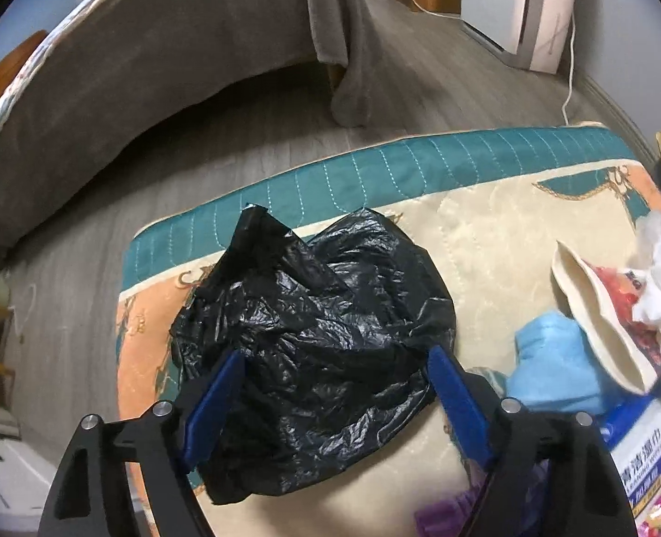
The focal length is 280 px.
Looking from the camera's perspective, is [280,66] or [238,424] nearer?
[238,424]

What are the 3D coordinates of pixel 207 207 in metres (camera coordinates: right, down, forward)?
(-0.086, -0.043, 0.184)

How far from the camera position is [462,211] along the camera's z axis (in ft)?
0.509

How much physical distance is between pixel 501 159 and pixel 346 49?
0.416 meters

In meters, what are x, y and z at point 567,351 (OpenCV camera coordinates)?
(0.108, 0.037, 0.092)

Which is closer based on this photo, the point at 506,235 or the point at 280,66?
the point at 506,235

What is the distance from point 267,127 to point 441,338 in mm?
630

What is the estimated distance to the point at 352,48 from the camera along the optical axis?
409 mm

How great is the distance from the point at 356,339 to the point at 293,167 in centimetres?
47.4

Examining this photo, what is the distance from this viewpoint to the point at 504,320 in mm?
132

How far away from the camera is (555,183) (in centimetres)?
14.9

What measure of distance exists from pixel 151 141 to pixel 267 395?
91.1 cm

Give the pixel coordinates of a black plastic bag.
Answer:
(317, 345)

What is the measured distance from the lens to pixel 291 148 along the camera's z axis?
1.785 feet

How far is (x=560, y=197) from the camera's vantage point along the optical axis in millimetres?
146

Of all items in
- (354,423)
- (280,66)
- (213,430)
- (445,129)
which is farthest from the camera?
(445,129)

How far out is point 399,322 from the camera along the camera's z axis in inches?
4.47

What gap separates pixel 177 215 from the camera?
19.0 centimetres
